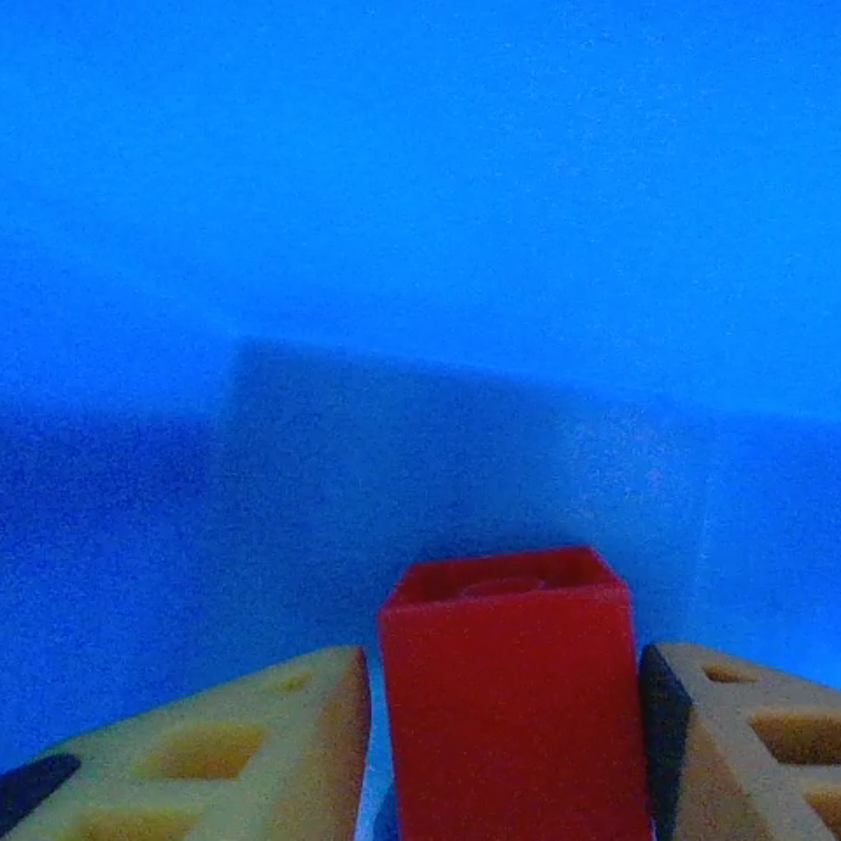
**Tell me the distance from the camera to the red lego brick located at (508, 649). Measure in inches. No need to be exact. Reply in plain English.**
3 inches.

